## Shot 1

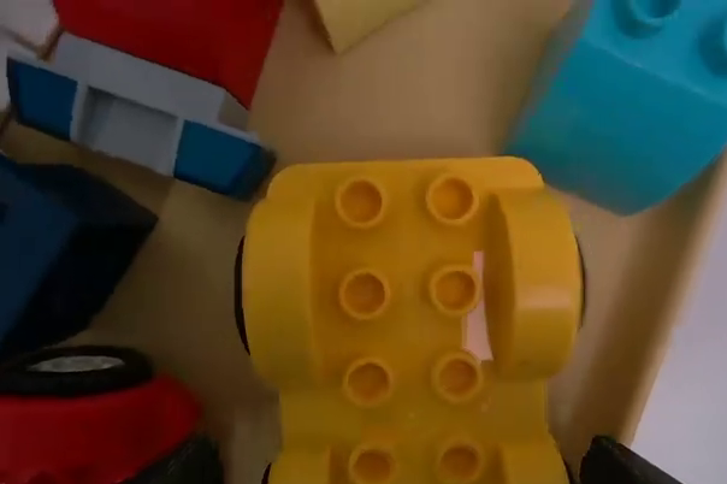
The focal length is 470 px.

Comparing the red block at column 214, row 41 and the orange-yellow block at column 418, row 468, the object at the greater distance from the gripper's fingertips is the red block.
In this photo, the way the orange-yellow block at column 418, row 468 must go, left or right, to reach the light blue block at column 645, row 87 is right.
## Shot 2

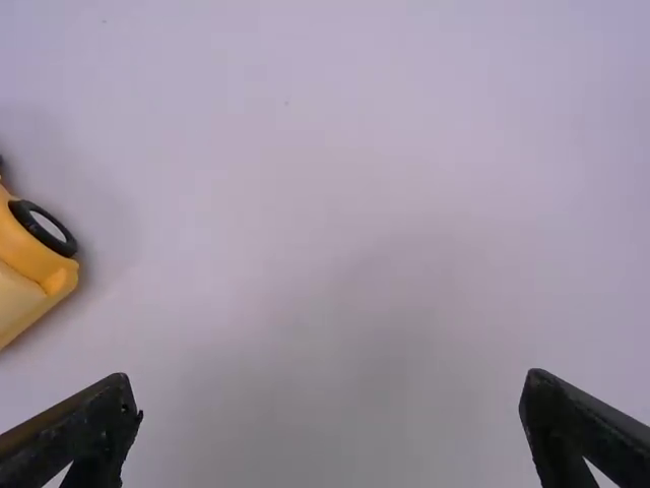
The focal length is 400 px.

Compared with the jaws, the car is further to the left in the image.
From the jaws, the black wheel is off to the left as seen in the photo.
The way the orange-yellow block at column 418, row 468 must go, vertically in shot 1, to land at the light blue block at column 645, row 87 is up.
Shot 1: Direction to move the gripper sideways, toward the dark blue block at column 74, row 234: left.
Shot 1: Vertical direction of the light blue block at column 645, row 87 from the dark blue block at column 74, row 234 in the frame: up
